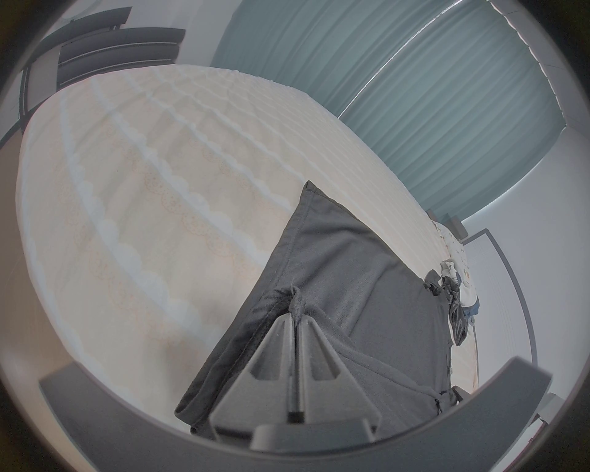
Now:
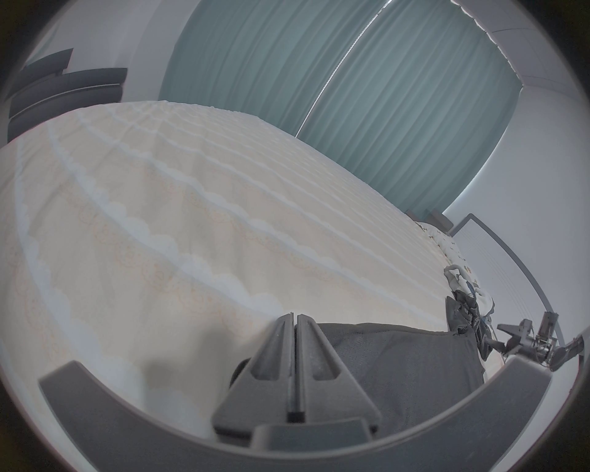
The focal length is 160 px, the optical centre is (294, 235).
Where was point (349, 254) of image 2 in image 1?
[357, 197]
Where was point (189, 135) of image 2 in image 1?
[268, 105]
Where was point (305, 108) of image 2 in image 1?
[352, 93]
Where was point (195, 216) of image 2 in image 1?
[285, 151]
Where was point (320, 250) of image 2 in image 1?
[341, 187]
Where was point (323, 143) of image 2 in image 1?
[363, 128]
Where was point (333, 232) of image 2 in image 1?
[351, 184]
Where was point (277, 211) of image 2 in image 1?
[321, 162]
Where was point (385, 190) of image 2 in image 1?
[411, 184]
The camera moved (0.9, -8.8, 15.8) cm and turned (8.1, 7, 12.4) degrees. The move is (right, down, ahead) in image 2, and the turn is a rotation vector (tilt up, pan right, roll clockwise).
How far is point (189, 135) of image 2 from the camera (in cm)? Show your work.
Same point in image 1: (268, 105)
Lens distortion: too large to triangulate
Estimated depth ≈ 23.8 cm
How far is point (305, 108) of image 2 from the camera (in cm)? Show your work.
Same point in image 1: (352, 93)
Lens distortion: too large to triangulate
Estimated depth ≈ 108.8 cm
